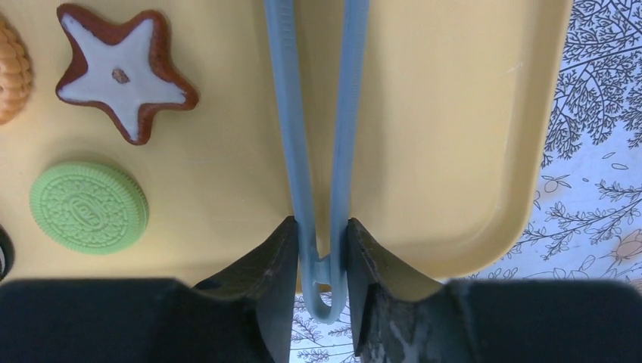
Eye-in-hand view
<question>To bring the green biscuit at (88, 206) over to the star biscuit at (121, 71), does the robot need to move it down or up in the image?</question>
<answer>up</answer>
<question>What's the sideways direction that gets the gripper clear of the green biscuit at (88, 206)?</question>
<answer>right</answer>
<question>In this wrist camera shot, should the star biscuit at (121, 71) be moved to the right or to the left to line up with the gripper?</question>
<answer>right</answer>
